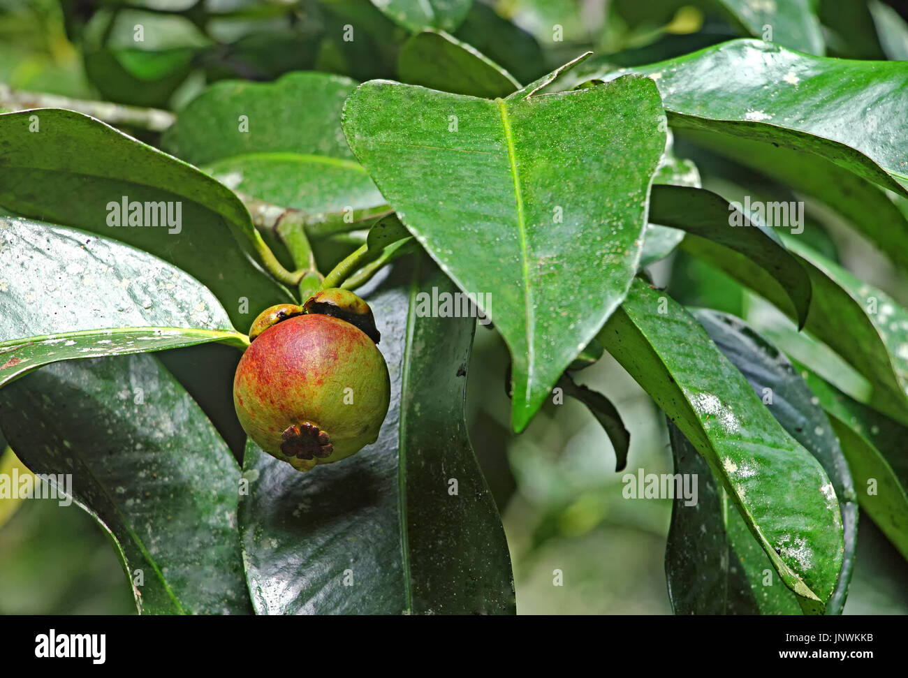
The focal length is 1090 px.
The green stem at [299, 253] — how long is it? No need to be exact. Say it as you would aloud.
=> three centimetres
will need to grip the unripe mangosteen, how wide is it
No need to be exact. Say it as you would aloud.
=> five centimetres
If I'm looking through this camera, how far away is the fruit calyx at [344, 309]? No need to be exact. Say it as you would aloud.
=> thirty-six centimetres
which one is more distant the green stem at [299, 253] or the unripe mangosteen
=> the green stem
